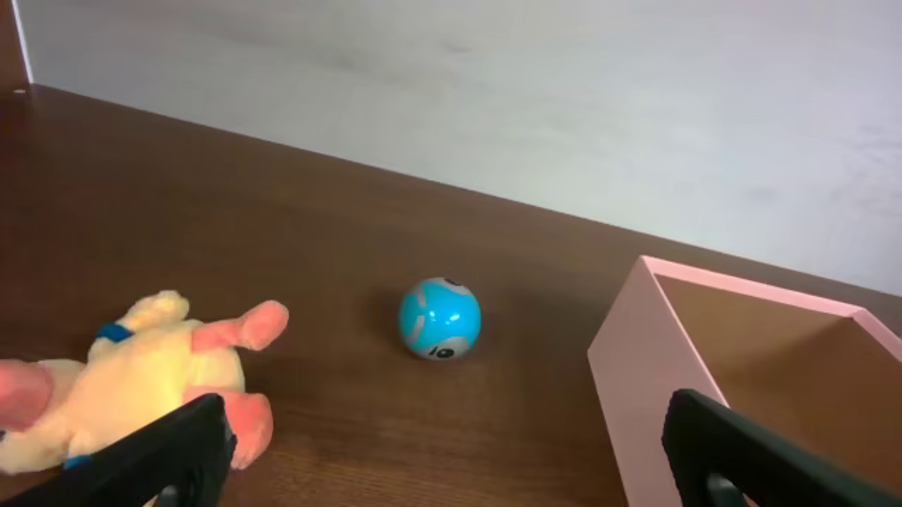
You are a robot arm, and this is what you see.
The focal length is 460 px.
Query: Which direction, left or right, do you sweep the yellow plush toy to get it closer to the gripper, as the camera sees it?
Result: right
Query: Turning the photo upside down by flipping it top to bottom, on which side would the yellow plush toy appear, right or left?
Result: left
